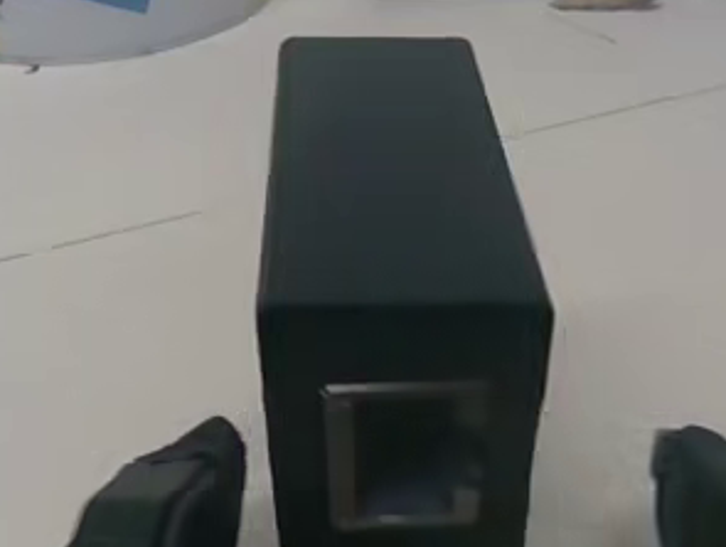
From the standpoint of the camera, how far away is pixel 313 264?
2.94 inches

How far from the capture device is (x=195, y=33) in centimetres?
25.4

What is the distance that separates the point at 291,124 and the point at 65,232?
0.089 meters

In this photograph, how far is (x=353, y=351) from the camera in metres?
0.073

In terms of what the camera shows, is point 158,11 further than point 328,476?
Yes

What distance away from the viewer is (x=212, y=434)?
0.340ft

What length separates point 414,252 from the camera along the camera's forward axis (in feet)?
0.251

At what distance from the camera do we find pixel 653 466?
0.341ft

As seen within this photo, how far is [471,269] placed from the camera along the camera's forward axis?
75 millimetres

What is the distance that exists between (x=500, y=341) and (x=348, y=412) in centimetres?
1.3

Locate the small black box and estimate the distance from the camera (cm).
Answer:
[397,358], 7.3 cm

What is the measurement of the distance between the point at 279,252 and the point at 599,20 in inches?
7.50

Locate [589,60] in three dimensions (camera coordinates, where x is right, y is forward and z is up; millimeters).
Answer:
(51, 226, 48)

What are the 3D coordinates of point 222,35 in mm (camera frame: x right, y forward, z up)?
(-35, 253, 60)

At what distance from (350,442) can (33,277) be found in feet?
0.343

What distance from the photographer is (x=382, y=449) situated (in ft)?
0.248
